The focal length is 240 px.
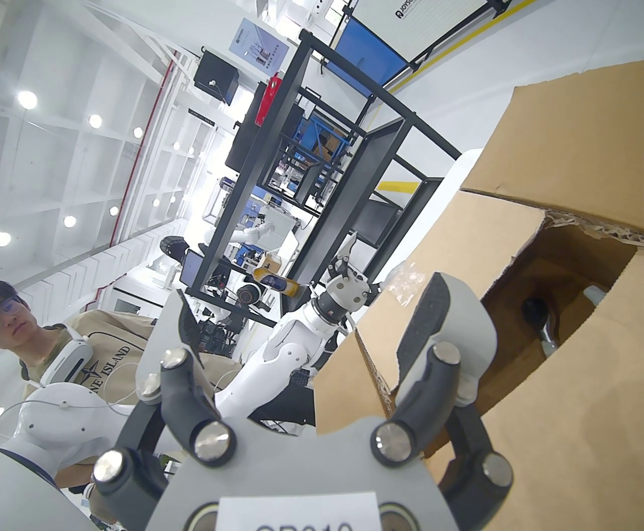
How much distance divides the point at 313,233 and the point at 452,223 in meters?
0.791

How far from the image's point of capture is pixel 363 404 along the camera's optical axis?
0.898ft

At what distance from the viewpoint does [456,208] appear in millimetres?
286

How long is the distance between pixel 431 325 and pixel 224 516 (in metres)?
0.074

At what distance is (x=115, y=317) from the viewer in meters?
0.829

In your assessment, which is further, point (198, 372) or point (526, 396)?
point (526, 396)

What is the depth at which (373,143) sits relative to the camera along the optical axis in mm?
886

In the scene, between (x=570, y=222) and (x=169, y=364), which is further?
(x=570, y=222)

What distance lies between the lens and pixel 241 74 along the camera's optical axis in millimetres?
3436

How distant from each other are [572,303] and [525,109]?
22.5 cm

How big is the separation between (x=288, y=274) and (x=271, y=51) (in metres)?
3.536

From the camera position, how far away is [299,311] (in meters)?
0.469

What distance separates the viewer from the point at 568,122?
0.188 meters

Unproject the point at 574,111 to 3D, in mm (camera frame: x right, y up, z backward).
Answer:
(217, 122, -185)

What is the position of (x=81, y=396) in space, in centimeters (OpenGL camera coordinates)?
(-40.0, -23.8, -37.9)

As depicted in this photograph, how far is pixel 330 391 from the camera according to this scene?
0.340 metres

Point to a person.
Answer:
(47, 343)

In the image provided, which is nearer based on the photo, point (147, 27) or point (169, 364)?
point (169, 364)
